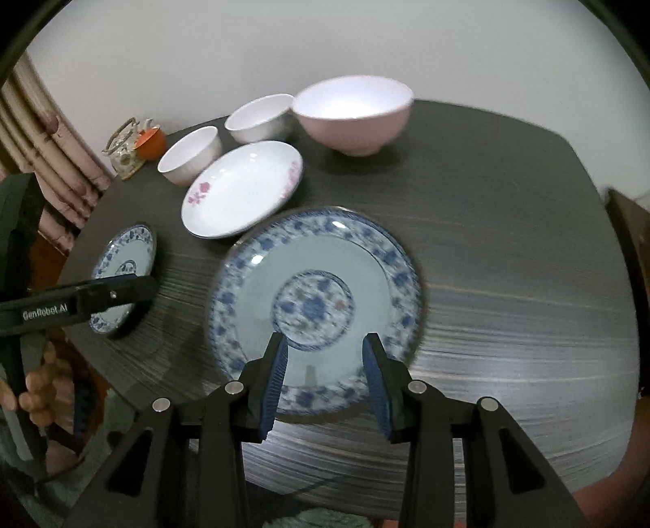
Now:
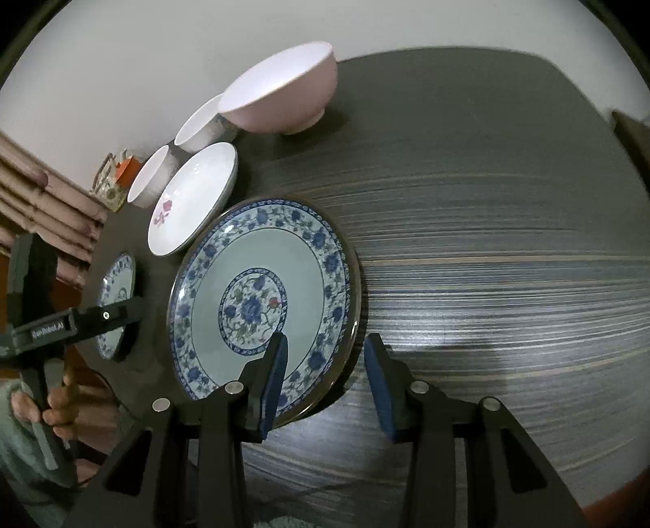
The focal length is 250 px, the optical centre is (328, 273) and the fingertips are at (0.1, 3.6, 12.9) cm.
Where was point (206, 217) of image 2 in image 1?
[267, 211]
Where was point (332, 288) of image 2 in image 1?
[400, 300]
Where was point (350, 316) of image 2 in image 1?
[420, 324]
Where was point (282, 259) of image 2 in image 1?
[349, 267]
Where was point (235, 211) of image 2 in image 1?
[301, 213]
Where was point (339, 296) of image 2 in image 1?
[408, 307]
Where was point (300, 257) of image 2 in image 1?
[367, 269]
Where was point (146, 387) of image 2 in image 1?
[150, 377]
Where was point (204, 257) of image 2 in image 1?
[259, 249]
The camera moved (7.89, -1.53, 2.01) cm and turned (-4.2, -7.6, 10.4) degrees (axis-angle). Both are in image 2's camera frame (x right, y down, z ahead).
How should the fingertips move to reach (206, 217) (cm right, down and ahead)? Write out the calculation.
In image 1: (267, 211)
Lens distortion: too large to triangulate
Depth ~ 21.8 cm
Right of the camera ~ -11.8 cm
Down from the camera ~ -5.4 cm
Offset = (right, down, depth) - fingertips = (-11.8, -5.4, 21.8) - (0.1, 3.6, 12.9) = (-11.9, -9.0, 8.9) cm
Would closing now pinch that exact spot? no
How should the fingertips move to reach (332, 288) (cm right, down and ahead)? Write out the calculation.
In image 1: (400, 300)
Lens distortion: small
Without the rotation = (400, 300) rotated by (4.2, 7.6, -10.4) degrees = (439, 265)
Shift in x = 439 - 332 = 107 px
Pixels from centre = 439 - 328 = 111 px
Depth = (focal length * move right - pixels from centre * move ahead) / shift = (250 * 7.89 - 111 * 2.01) / 107 = (1972.5 - 223.11) / 107 = 1749.39 / 107 = 16.3 cm
Right of the camera = (x - centre x) * depth / focal length = (332 - 328) * 16.3 / 250 = 0.3 cm
Down from the camera = (y - centre y) * depth / focal length = (288 - 273) * 16.3 / 250 = 1.0 cm
Offset = (right, down, depth) - fingertips = (0.3, 1.0, 16.3) - (0.1, 3.6, 12.9) = (0.2, -2.6, 3.4) cm
Would closing now pinch that exact spot? no
